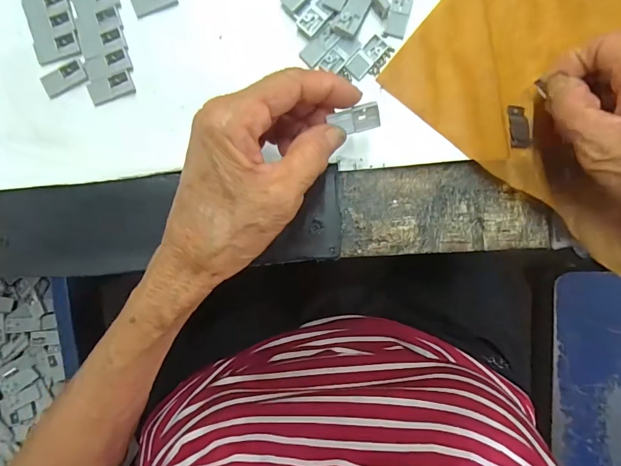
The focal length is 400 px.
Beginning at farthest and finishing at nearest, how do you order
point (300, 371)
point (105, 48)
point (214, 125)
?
point (300, 371) → point (105, 48) → point (214, 125)

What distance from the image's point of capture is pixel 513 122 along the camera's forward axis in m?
0.258

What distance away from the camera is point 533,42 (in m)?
0.257

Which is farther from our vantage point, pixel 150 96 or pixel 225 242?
pixel 150 96

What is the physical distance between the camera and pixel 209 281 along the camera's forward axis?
18.0 centimetres

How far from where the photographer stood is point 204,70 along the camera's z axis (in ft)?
0.820

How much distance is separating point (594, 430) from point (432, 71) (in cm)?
99.2

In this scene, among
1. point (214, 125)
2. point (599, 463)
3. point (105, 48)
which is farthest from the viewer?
point (599, 463)

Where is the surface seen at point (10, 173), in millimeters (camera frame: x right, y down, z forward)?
(-186, -37, 242)

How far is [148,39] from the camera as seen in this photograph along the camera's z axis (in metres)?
0.246

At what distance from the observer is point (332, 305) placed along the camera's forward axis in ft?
1.132

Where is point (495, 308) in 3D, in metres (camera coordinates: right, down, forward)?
(0.472, 0.192, 1.032)

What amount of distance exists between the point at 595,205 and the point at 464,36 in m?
0.133

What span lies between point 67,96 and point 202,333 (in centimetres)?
22.6

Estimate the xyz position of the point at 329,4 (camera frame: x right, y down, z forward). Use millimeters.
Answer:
(12, -142, 242)

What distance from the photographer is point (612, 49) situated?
0.688 ft

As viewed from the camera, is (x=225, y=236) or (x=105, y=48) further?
(x=105, y=48)

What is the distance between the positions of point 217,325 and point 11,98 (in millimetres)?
244

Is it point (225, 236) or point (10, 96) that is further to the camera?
point (10, 96)

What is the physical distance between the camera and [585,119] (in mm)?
209

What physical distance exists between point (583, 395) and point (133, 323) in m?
1.001

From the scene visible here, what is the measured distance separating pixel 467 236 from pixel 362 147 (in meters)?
0.091

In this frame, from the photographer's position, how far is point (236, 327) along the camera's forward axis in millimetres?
395
